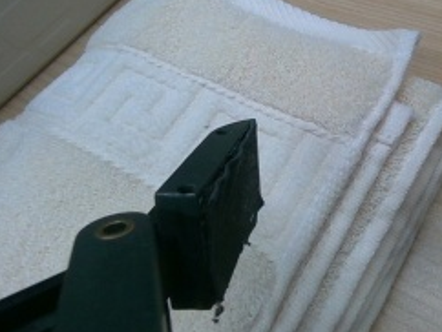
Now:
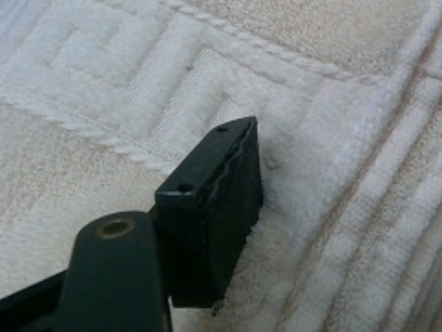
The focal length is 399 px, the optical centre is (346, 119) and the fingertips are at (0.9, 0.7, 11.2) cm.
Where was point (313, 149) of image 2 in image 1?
[296, 187]
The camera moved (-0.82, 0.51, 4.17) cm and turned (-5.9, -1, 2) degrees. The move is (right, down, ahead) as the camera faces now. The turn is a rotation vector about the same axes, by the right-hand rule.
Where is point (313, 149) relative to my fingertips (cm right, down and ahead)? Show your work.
Same point in image 1: (296, 187)
Lens distortion: small
Without the rotation = (296, 187) rotated by (5.9, 1, -2) degrees = (305, 147)
Shift in x = 305 - 313 = -8 px, too small to triangulate
Estimated depth ≈ 8.7 cm
Right of the camera = (x - centre x) · depth / focal length = (313 - 346) · 8.7 / 399 = -0.7 cm
Down from the camera = (y - centre y) · depth / focal length = (149 - 119) · 8.7 / 399 = 0.7 cm
From the fingertips = (right, down, depth) - fingertips = (-0.7, 0.7, 8.7) - (0.9, 0.7, 11.2) = (-1.6, 0.0, -2.5) cm
Is that point where the fingertips would close? yes
